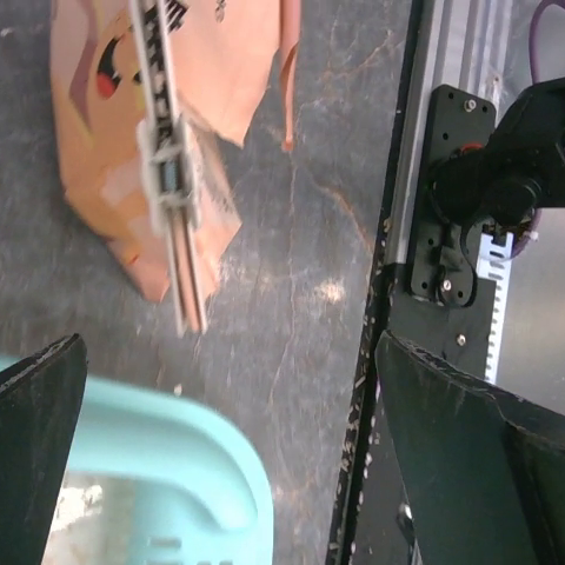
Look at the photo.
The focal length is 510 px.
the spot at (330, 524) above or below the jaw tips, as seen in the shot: below
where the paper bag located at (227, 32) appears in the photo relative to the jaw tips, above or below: above
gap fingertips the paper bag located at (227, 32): 19 centimeters
